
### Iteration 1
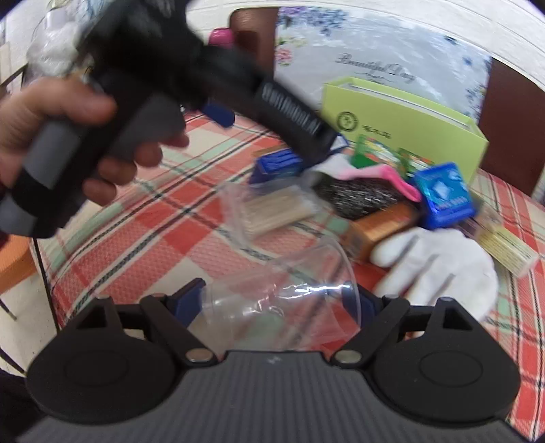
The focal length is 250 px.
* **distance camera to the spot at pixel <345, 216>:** 25 cm
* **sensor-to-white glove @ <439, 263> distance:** 16 cm
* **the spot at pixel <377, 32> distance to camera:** 38 cm
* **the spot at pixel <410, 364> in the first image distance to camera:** 5 cm
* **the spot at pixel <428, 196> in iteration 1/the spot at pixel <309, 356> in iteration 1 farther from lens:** the spot at pixel <428, 196> in iteration 1

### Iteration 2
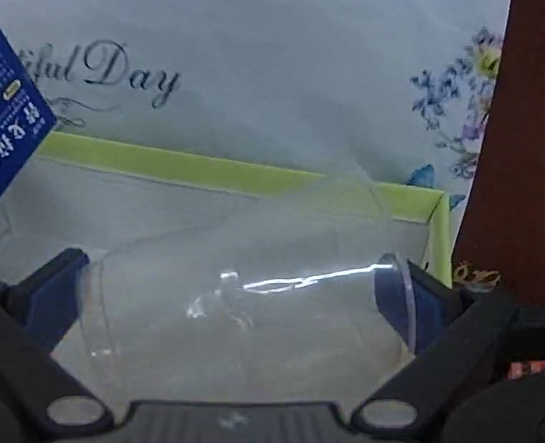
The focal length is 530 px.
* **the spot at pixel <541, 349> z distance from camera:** 9 cm

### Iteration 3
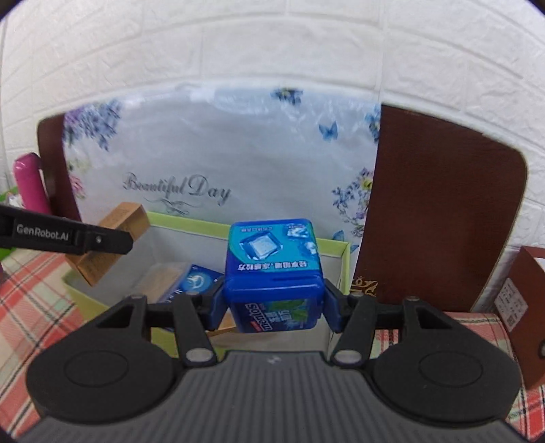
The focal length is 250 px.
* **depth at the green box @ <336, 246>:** 28 cm
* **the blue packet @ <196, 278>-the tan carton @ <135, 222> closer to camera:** the tan carton
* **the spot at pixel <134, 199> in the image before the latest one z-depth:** 30 cm

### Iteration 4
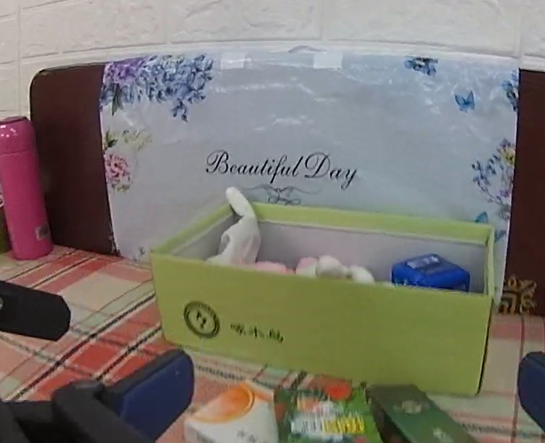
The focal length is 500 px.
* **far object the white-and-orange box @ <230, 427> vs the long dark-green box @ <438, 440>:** the white-and-orange box

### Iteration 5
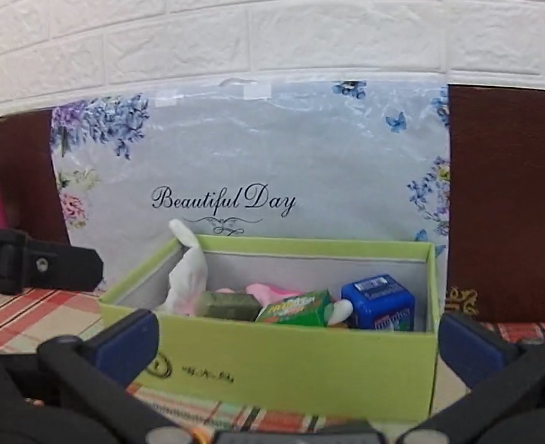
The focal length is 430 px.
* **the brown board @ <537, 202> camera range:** 37 cm
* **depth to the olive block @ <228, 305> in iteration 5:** 40 cm
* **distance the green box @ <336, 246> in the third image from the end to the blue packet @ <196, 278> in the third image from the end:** 18 cm
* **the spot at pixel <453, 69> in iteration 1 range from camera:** 34 cm
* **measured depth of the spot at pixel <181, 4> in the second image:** 23 cm
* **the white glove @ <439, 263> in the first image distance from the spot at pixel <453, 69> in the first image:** 44 cm
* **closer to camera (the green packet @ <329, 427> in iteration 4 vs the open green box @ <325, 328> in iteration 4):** the green packet
